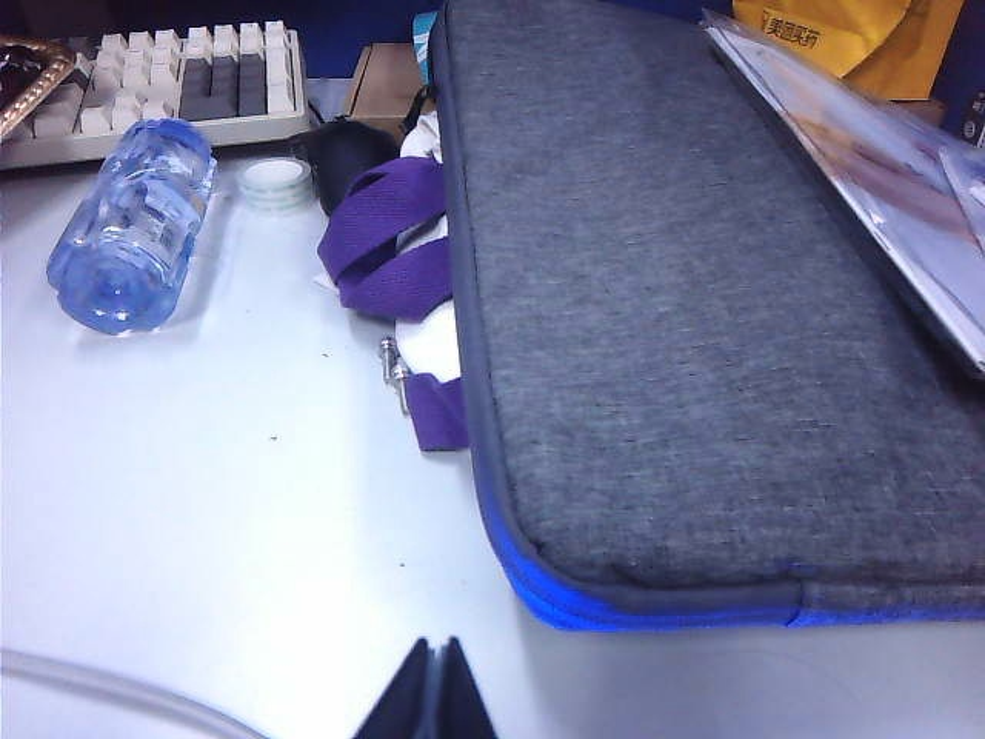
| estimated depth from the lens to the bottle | 33.0 centimeters |
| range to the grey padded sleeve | 25.3 centimeters |
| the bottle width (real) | 5.8 centimeters |
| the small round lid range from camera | 44.2 centimeters |
